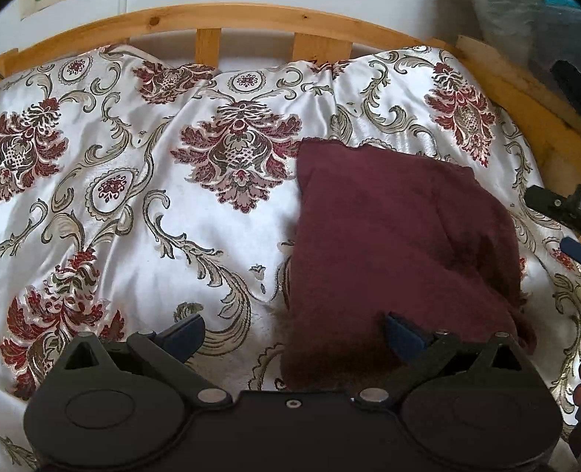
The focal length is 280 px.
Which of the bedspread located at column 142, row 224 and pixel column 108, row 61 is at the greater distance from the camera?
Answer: Pixel column 108, row 61, I'd say.
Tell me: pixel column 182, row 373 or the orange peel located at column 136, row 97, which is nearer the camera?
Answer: I can't see the orange peel here.
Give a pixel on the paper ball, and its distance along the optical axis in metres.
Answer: The camera can't see the paper ball from here.
